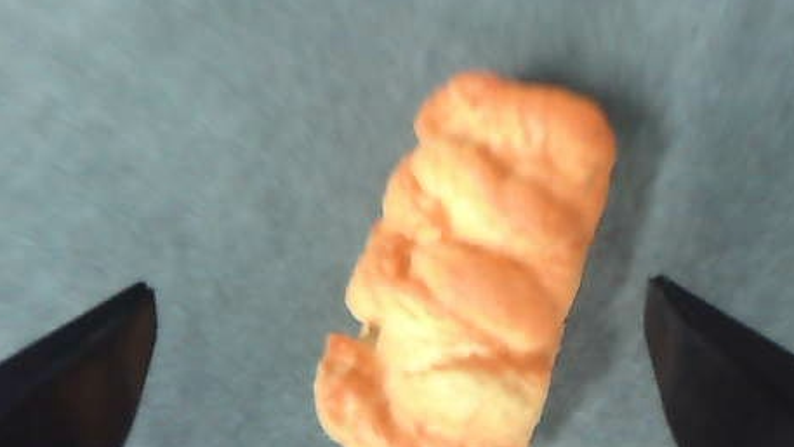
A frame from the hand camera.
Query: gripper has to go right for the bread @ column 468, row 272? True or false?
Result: True
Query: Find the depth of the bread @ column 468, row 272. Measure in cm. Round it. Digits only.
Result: 19
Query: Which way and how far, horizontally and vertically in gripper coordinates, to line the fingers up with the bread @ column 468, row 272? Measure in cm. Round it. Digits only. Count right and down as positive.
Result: (2, 3)
